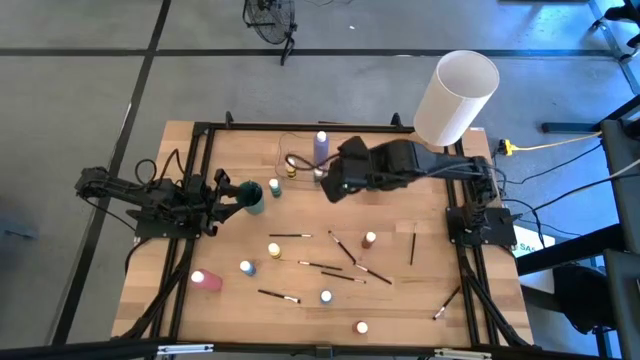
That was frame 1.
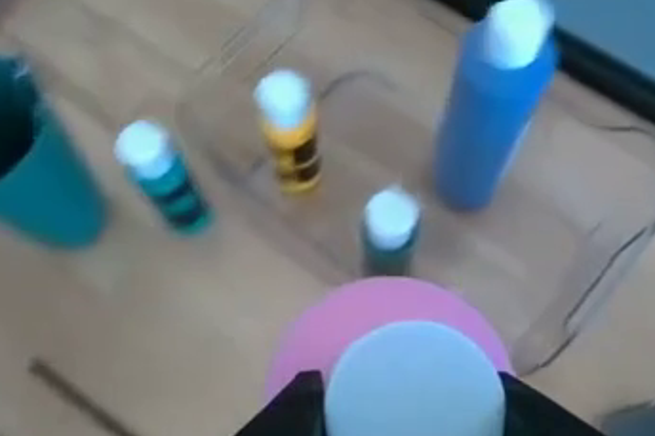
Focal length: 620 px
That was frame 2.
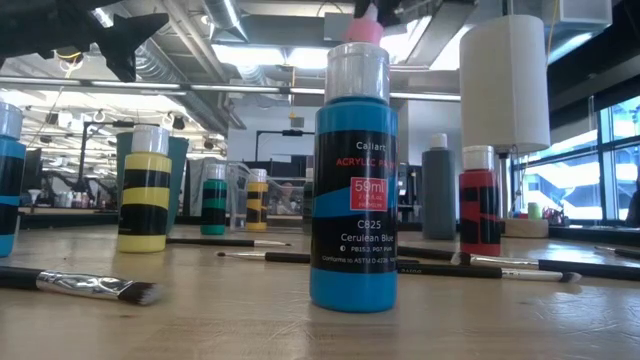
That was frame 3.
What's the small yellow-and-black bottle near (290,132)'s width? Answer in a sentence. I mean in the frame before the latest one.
The real width of the small yellow-and-black bottle near (290,132) is roughly 31 millimeters.
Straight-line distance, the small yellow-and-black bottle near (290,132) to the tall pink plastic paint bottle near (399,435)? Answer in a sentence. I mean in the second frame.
Measured in 3D, the distance from the small yellow-and-black bottle near (290,132) to the tall pink plastic paint bottle near (399,435) is 310 millimeters.
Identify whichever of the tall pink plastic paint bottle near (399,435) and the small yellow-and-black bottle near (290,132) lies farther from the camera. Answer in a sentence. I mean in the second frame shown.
Comparing how far the tall pink plastic paint bottle near (399,435) and the small yellow-and-black bottle near (290,132) are from the camera, the farther is the small yellow-and-black bottle.
